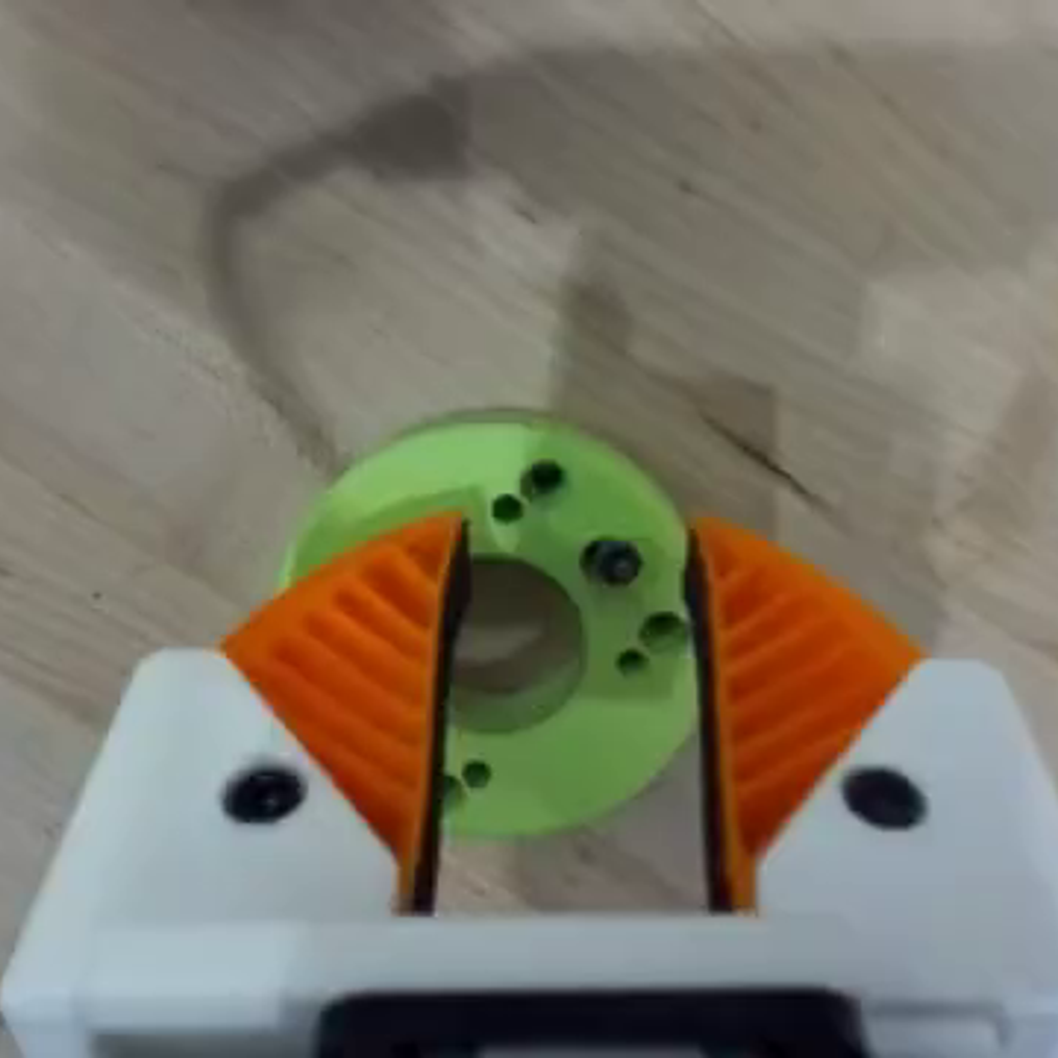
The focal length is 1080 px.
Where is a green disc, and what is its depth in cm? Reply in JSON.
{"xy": [568, 733], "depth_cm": 22.3}
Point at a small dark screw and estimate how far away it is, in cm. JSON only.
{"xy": [268, 792], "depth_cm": 11.9}
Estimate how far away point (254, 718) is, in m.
0.125
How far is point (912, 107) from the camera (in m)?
0.211
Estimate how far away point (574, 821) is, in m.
0.228
